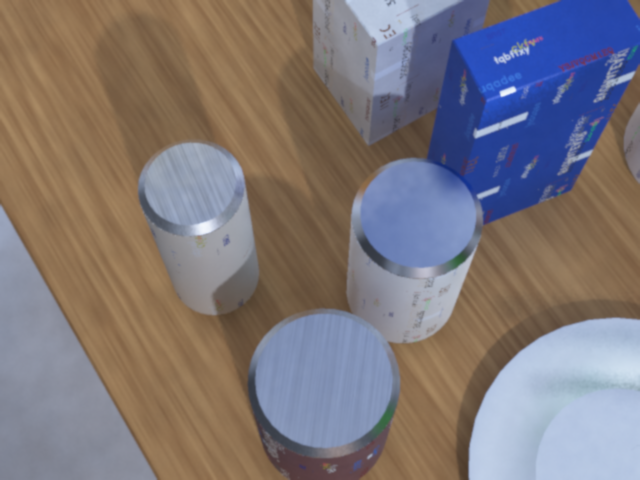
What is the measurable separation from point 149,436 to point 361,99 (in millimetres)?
237

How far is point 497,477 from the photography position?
569 mm

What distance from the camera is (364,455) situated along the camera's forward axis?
0.51m

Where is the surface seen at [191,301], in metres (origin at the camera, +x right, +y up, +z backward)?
(-0.075, -0.036, -0.597)

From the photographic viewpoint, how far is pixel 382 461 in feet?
1.92

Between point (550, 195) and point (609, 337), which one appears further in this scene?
point (550, 195)

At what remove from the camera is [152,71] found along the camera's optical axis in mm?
682

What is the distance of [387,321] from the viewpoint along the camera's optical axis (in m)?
0.57

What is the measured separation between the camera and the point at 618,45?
0.49 m

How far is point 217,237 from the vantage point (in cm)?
50.7

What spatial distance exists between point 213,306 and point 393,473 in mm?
142

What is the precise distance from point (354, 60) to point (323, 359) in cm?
19.4

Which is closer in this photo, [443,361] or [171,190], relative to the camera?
[171,190]

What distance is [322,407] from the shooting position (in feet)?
1.59

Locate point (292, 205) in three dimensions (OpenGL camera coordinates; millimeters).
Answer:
(-17, 22, -645)

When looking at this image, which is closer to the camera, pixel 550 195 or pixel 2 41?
pixel 550 195

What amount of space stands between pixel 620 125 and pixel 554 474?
9.23 inches
